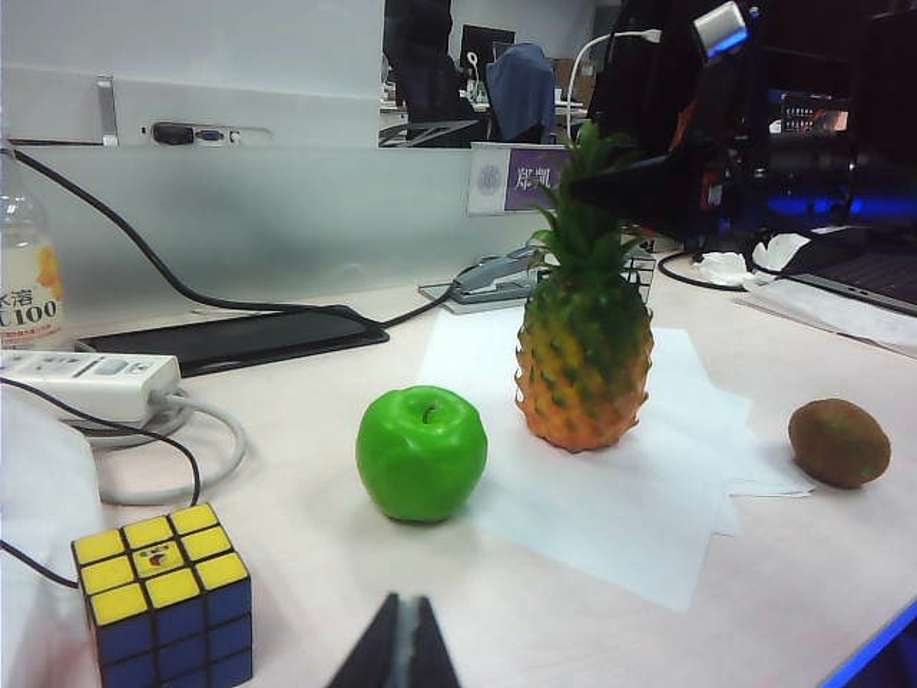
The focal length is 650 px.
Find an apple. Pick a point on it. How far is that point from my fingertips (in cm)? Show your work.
Where the fingertips would meet: pixel (407, 606), depth ≈ 9.5 cm
Apple: pixel (421, 450), depth ≈ 36.2 cm
Forward = object depth − fingertip depth = 36.2 − 9.5 = 26.7 cm
Right of the fingertips ≈ -1.8 cm
Down from the fingertips ≈ 2.1 cm
Straight-line distance = √(forward² + right² + down²) = √(26.7² + (-1.8)² + 2.1²) = 26.8 cm
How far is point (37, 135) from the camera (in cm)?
71.0
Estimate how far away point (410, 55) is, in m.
2.409
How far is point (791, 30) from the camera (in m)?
1.286
